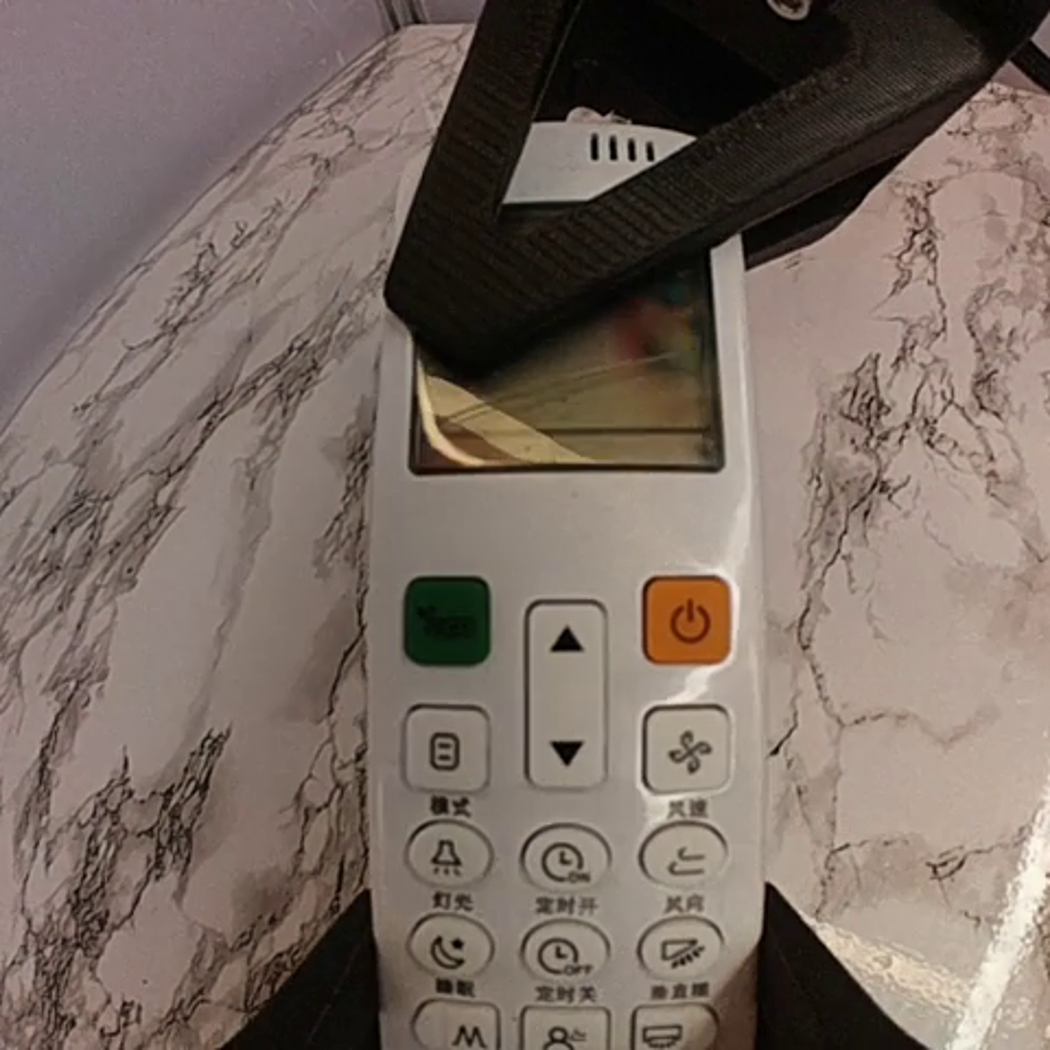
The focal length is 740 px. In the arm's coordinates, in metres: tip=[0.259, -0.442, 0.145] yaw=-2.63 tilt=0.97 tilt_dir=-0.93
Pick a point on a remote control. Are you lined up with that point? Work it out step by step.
Remote control: at (567, 657)
Going straight down, the gripper lands at: (566, 924)
Gap right in the image ≈ 0.006 m
Gap up in the image ≈ 0.027 m
Image right, in the arm's axes = (cos(yaw), sin(yaw)) = (cos(-2.63), sin(-2.63)) = (-0.872, -0.490)
Image up, in the arm's axes = (-sin(yaw), cos(yaw)) = (0.490, -0.872)
Move = gap right × image right + gap up × image up = 0.006 × (-0.872, -0.490) + 0.027 × (0.490, -0.872) = (0.008, -0.026) m
Goal = tip + move = (0.259, -0.442) + (0.008, -0.026) = (0.267, -0.468) m
Distance to move = √(0.008² + (-0.026)²) = 0.027 m
Lined up (within 0.02 m)? 0.027 ≥ 0.02, so no
